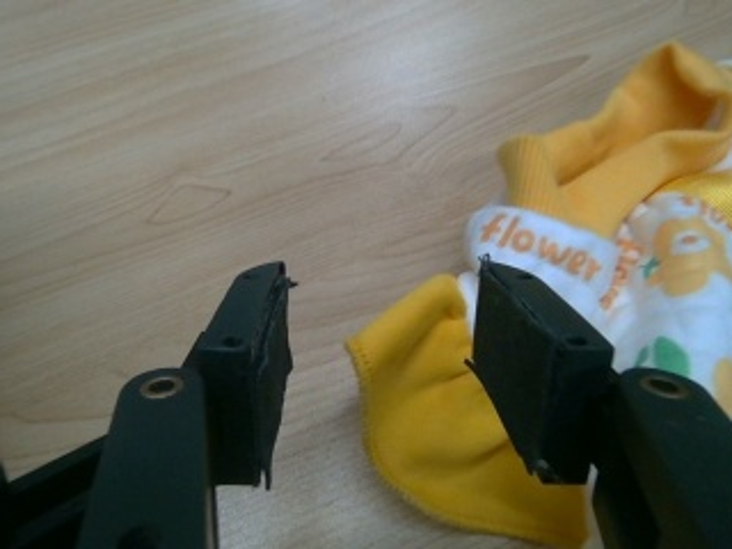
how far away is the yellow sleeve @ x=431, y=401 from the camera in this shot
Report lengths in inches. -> The camera is 5 inches from the yellow sleeve @ x=431, y=401.
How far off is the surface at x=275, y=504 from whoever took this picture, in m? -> About 0.13 meters from the camera.
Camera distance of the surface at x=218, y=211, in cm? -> Roughly 18 centimeters from the viewpoint.
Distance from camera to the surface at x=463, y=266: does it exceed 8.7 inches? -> No.
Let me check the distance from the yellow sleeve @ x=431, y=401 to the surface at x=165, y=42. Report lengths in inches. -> approx 8 inches
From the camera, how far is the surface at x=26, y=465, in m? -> Roughly 0.13 meters from the viewpoint.
